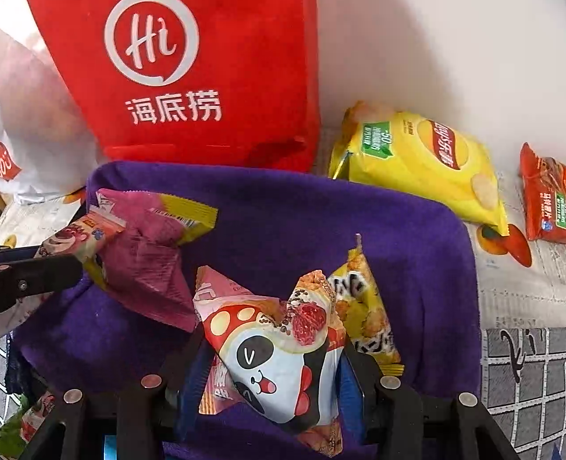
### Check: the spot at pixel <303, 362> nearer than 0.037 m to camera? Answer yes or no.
no

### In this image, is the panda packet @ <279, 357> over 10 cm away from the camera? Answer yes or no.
no

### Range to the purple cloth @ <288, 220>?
0.222 m

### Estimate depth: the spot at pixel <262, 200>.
0.225 m

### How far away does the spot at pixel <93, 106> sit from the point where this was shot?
0.198 m

